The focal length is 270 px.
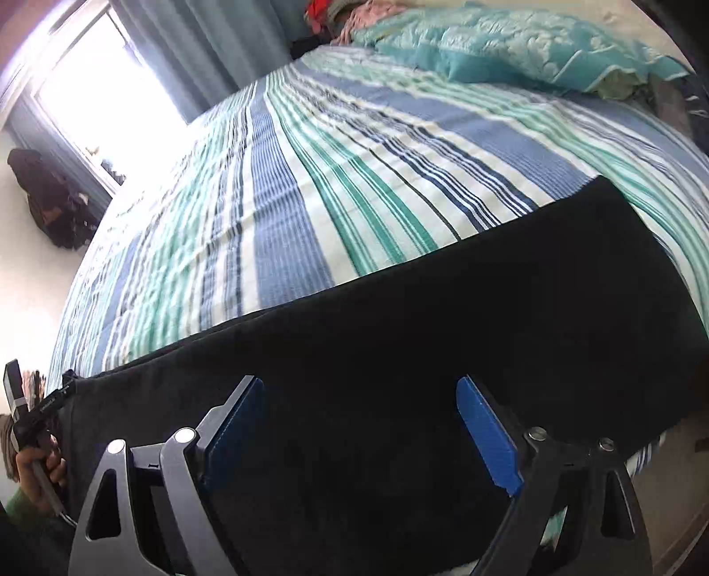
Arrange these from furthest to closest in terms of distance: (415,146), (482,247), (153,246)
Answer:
(153,246)
(415,146)
(482,247)

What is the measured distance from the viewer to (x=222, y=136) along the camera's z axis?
51.4cm

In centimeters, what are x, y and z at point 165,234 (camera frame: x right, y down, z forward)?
(-27.3, -9.9, 31.2)

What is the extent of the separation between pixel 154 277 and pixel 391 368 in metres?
0.297

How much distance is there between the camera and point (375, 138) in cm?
25.0

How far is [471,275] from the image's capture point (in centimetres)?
13.1

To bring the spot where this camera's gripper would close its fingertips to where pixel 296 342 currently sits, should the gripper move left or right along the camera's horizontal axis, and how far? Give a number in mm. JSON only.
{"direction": "left", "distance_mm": 34}

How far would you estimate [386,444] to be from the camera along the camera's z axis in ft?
0.359

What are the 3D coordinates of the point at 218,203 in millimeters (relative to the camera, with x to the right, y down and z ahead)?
(-172, -125, 293)

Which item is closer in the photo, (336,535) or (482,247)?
(336,535)

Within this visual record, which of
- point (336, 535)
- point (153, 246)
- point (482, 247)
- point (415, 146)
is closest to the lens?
point (336, 535)

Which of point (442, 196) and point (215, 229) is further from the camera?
point (215, 229)

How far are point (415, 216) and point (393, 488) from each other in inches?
6.18

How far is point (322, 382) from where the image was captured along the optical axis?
0.438ft

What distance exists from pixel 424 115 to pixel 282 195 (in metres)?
0.184

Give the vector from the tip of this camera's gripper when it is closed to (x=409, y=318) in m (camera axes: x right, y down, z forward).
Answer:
(0.025, -0.029, 0.004)

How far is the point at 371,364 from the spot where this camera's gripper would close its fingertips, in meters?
0.009

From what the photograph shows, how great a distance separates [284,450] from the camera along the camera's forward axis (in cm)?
12.2

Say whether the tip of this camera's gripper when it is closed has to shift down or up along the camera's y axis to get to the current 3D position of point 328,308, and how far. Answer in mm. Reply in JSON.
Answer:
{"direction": "up", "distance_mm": 34}

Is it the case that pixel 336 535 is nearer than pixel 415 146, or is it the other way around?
pixel 336 535

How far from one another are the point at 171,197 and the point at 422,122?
45.2 cm

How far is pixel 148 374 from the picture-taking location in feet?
0.564

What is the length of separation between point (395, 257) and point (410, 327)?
0.157ft

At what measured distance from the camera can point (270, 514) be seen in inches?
4.21

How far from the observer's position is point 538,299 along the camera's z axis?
0.112 m

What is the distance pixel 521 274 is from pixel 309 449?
0.139 meters

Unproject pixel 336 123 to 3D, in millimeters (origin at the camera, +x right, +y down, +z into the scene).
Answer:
(-26, -243, 309)
